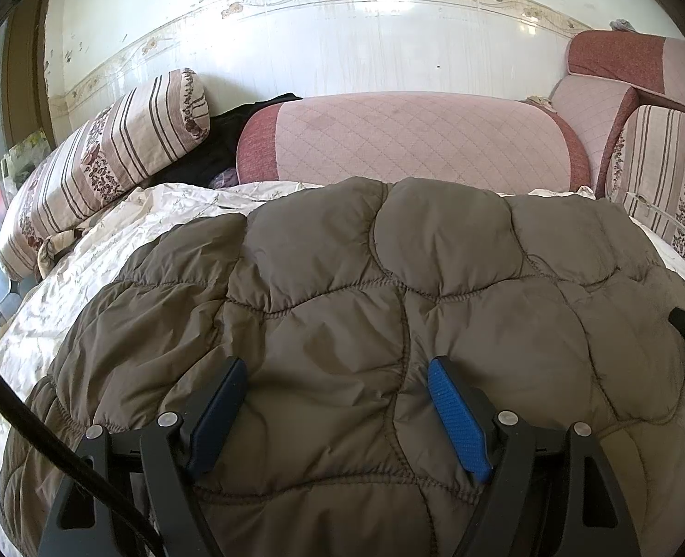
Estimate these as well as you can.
Give me the range from the camera to the surface at x=284, y=160. Use centimeters.
Answer:
About 49.1 centimeters
Find the distance between the surface at x=513, y=358 and the camera. Use centimeters.
Answer:
About 10.2 centimeters
Give me the direct distance from the surface at x=440, y=407 to the surface at x=513, y=358. Use centimeters.
Answer:
About 4.1 centimeters
In this picture, how far from the camera is the surface at x=390, y=432, in centimeters?
Answer:
About 9.5 centimeters
how much behind the surface at x=527, y=134 is the surface at x=438, y=88
Use centimeters.
Answer:
About 18.9 centimeters
